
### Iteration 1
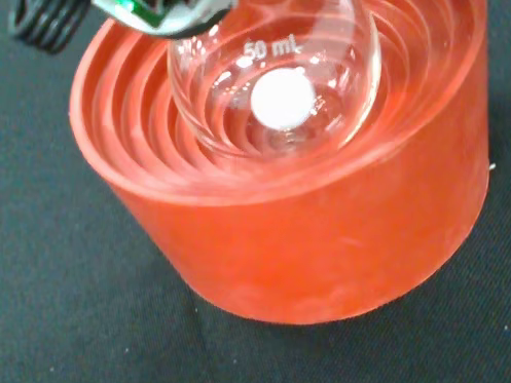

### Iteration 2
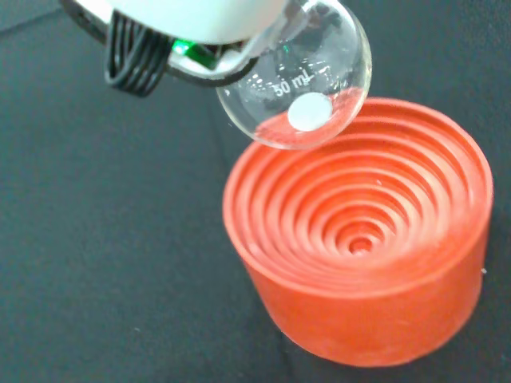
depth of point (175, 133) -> 29.7 cm or so.
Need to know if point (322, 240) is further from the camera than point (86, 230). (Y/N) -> N
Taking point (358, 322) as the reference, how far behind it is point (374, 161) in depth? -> Looks like 4.1 cm.
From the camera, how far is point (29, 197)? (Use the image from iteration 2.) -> 29.1 cm from the camera.
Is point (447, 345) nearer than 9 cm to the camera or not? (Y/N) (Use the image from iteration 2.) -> N
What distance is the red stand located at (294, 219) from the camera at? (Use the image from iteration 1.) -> Approximately 11.7 cm.
